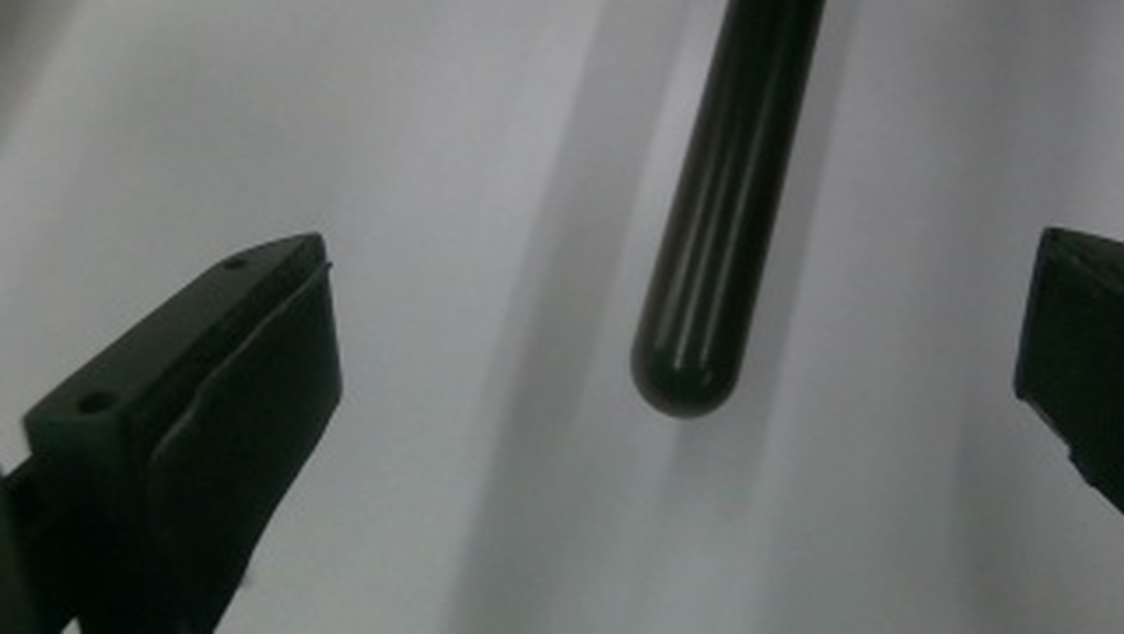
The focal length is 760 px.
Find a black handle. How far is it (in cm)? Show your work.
Pixel: (719, 232)
Endpoints: (683, 165), (778, 188)
Size in the image = √((778 − 683)² + (188 − 165)²) = 98 px
Physical size ≈ 1.5 cm
Distance from the camera = focal length × physical size ÷ size in the image = 760 × 1.5 ÷ 98 = 11.6 cm
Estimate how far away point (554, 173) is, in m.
0.17
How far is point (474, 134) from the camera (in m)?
0.18
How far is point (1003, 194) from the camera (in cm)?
16.7
